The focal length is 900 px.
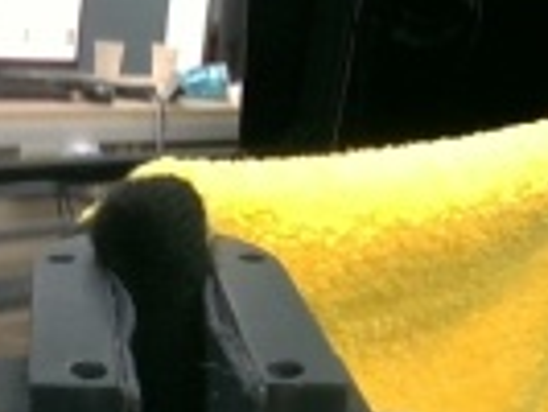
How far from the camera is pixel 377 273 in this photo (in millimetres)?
153

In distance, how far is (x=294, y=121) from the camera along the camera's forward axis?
1.609 meters

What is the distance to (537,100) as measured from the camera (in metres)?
1.572

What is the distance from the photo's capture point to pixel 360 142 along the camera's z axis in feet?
5.475

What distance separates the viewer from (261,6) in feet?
4.919

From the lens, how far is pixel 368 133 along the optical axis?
5.517 feet

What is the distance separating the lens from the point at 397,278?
161mm

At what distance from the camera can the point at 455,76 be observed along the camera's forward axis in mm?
1669

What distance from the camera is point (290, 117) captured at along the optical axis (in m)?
1.600
